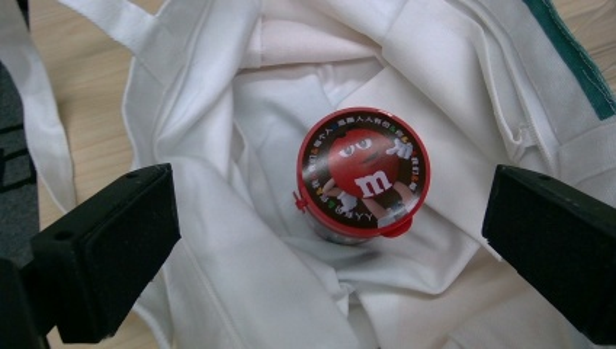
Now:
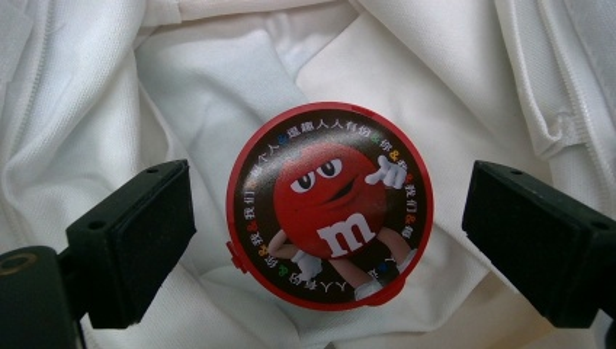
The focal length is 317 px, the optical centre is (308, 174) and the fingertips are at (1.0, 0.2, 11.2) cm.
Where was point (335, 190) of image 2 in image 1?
[367, 156]
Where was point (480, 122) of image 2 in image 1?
[472, 142]
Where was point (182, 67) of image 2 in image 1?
[256, 96]
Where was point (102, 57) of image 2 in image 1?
[218, 80]
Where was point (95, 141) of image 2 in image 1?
[203, 134]
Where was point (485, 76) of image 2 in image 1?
[473, 108]
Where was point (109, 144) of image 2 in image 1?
[213, 136]
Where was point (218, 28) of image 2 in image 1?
[283, 73]
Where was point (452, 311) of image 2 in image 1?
[452, 279]
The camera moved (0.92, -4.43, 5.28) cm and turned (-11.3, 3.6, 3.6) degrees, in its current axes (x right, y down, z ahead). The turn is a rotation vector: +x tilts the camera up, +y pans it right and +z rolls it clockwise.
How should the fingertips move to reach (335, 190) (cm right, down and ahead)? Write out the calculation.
In image 1: (367, 156)
Lens distortion: small
Without the rotation = (367, 156) rotated by (11.3, -3.6, -3.6) degrees = (345, 89)
Parallax in y = 89 - 190 = -101 px
Pixels from centre = 89 - 174 = -85 px
Depth = (focal length * move down - pixels from centre * move ahead) / parallax = (317 * (-4.43) - (-85) * 5.28) / (-101) = (-1404.31 - (-448.8)) / (-101) = -955.51 / (-101) = 9.5 cm
Right of the camera = (x - centre x) * depth / focal length = (335 - 308) * 9.5 / 317 = 0.8 cm
Down from the camera = (y - centre y) * depth / focal length = (190 - 174) * 9.5 / 317 = 0.5 cm
From the fingertips = (right, down, depth) - fingertips = (0.8, 0.5, 9.5) - (1.0, 0.2, 11.2) = (-0.2, 0.3, -1.7) cm
Between the fingers? yes
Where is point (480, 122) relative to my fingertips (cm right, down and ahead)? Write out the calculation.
In image 1: (472, 142)
Lens distortion: small
Without the rotation = (472, 142) rotated by (11.3, -3.6, -3.6) degrees = (450, 69)
Parallax in y = 69 - 122 = -53 px
Pixels from centre = 69 - 174 = -105 px
Depth = (focal length * move down - pixels from centre * move ahead) / parallax = (317 * (-4.43) - (-105) * 5.28) / (-53) = (-1404.31 - (-554.4)) / (-53) = -849.91 / (-53) = 16.0 cm
Right of the camera = (x - centre x) * depth / focal length = (480 - 308) * 16.0 / 317 = 8.7 cm
Down from the camera = (y - centre y) * depth / focal length = (122 - 174) * 16.0 / 317 = -2.6 cm
From the fingertips = (right, down, depth) - fingertips = (8.7, -2.6, 16.0) - (1.0, 0.2, 11.2) = (7.7, -2.8, 4.8) cm
Between the fingers? no
